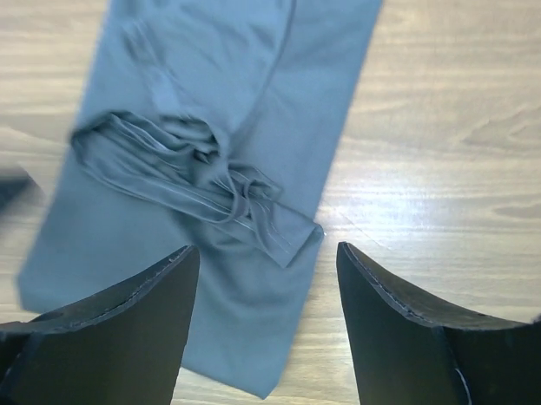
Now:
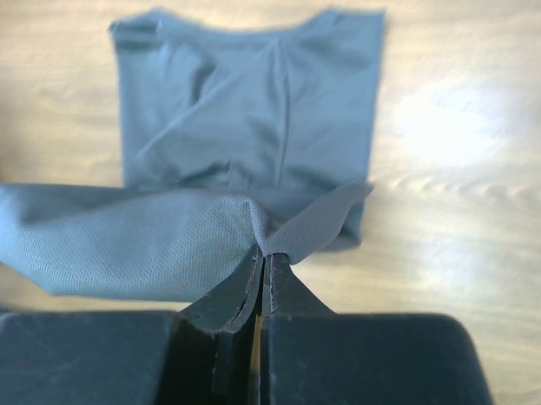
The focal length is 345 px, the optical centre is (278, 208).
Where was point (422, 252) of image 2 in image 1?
out of view
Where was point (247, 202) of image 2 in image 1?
moved
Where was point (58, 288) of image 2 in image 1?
out of view
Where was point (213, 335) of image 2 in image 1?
on the gripper
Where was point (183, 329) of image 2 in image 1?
on the gripper
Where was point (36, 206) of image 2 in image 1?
out of view
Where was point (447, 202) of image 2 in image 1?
out of view
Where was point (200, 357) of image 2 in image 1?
on the gripper
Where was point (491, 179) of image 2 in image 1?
out of view
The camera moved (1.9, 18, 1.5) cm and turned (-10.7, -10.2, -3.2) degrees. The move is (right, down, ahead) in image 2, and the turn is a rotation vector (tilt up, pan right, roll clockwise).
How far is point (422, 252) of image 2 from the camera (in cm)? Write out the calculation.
Same point in image 1: out of view, so can't triangulate
Depth by eye ≈ 28.2 cm
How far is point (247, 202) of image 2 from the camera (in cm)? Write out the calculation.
Same point in image 1: it moved, so can't triangulate
Depth by eye ≈ 16.9 cm
